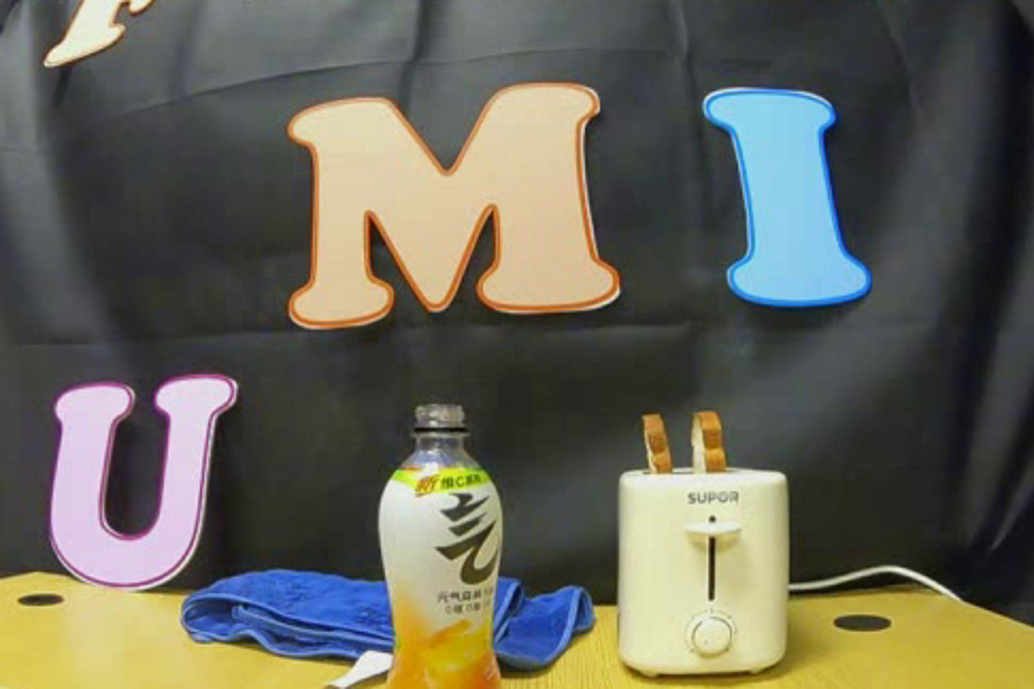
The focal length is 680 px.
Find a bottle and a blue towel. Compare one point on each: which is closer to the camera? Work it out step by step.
Bottle: at (437, 517), depth ≈ 32.5 cm
Blue towel: at (303, 613), depth ≈ 57.2 cm
Depths: 32.5 < 57.2
Answer: bottle
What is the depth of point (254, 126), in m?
0.758
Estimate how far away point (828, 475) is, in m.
0.667
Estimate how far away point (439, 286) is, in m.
0.728
